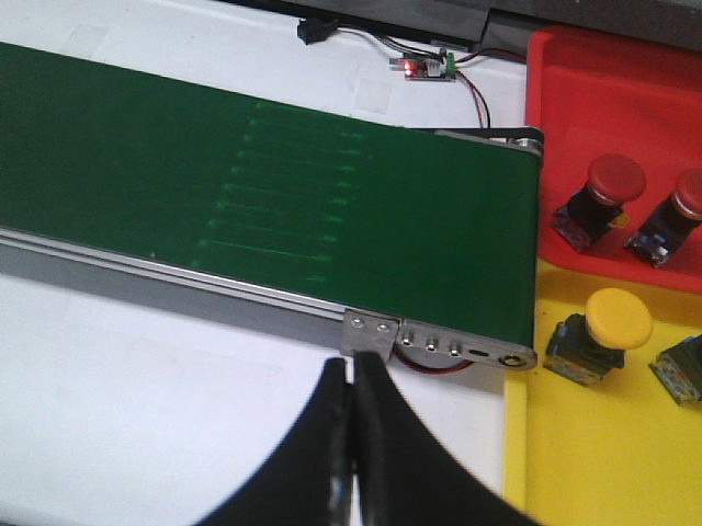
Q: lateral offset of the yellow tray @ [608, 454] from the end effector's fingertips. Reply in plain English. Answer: The side-to-side move that centers the gripper on the yellow tray is 16.1 centimetres right.
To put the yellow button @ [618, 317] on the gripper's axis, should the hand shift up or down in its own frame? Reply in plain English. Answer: To aim directly at the yellow button @ [618, 317], the end effector must shift, in its own frame, down.
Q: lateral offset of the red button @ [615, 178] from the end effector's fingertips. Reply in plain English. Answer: The side-to-side move that centers the gripper on the red button @ [615, 178] is 17.3 centimetres right.
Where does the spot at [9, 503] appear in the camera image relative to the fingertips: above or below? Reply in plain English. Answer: In the camera image, the spot at [9, 503] is below the fingertips.
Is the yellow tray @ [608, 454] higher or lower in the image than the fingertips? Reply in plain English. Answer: In the image, the yellow tray @ [608, 454] appears lower than the fingertips.
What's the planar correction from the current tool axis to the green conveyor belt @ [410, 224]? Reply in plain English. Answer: The in-plane displacement from the gripper axis to the green conveyor belt @ [410, 224] amounts to 3.6 centimetres right and 3.5 centimetres down.
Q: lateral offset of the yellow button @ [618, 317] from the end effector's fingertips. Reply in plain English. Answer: The side-to-side move that centers the gripper on the yellow button @ [618, 317] is 15.1 centimetres right.
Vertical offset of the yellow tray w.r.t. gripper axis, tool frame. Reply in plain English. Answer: In gripper coordinates, the vertical delta from the gripper's pointing axis to the yellow tray is 17.2 centimetres down.
